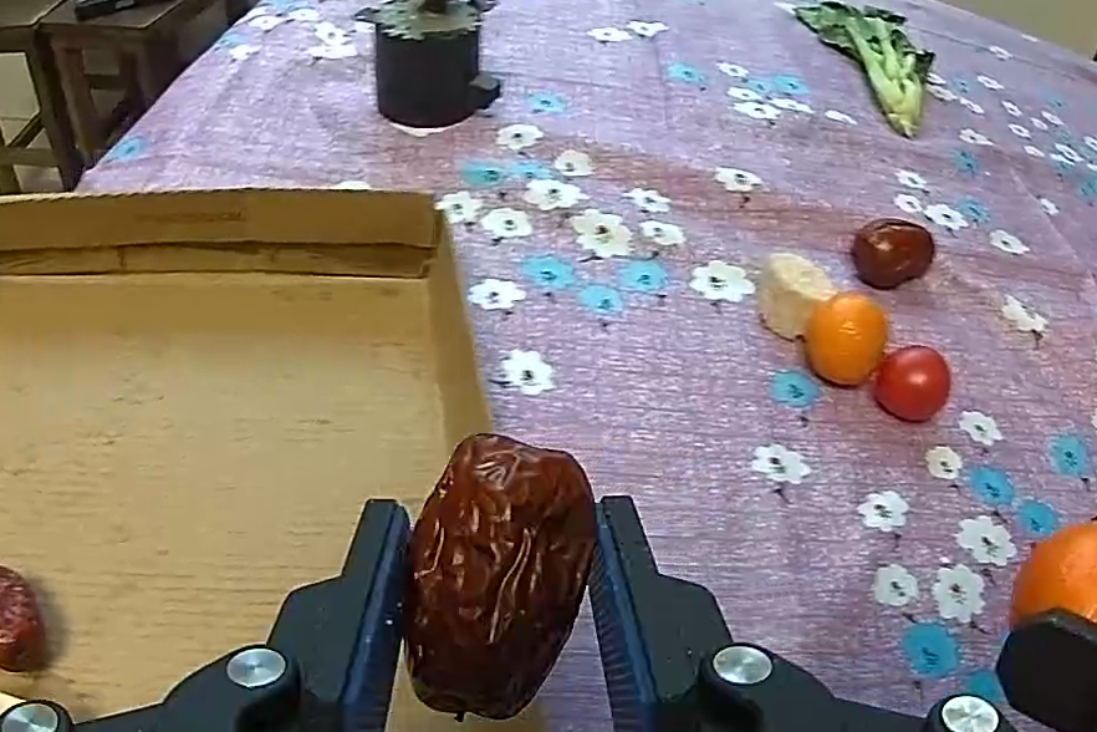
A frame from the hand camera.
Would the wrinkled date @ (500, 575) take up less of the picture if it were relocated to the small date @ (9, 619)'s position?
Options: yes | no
yes
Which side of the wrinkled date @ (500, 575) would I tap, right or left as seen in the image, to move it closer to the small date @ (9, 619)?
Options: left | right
right
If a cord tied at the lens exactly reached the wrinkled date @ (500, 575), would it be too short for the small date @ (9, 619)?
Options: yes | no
yes
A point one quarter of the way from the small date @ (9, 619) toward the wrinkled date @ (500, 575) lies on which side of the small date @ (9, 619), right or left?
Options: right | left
right
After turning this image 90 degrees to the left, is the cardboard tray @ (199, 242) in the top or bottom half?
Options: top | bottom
bottom
